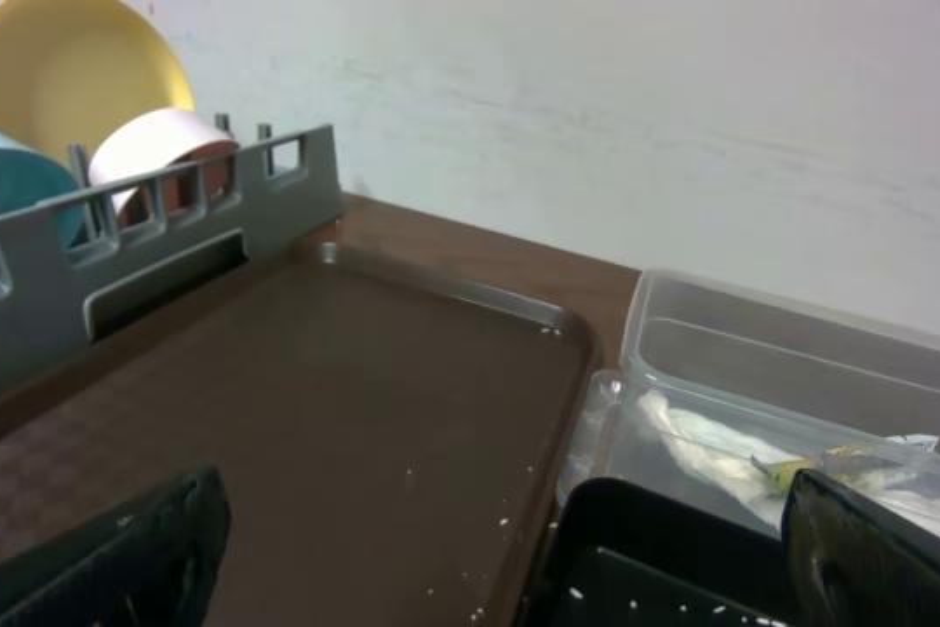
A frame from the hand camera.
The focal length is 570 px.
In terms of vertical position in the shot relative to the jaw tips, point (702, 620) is further down.
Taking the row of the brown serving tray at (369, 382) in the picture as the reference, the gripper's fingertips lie below it.
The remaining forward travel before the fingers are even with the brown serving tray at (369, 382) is 0.257 metres.
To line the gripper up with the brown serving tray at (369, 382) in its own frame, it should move 0.089 metres to the left and 0.132 metres down.
